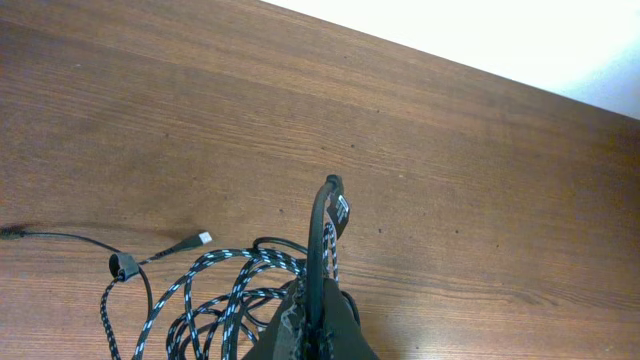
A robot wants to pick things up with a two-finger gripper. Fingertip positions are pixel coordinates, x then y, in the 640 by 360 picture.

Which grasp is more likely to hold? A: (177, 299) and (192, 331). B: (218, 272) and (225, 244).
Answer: B

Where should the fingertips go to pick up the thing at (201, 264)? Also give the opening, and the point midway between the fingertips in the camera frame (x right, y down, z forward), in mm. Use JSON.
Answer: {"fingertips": [[201, 245], [215, 276]], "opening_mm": 33, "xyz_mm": [-111, 79, 319]}

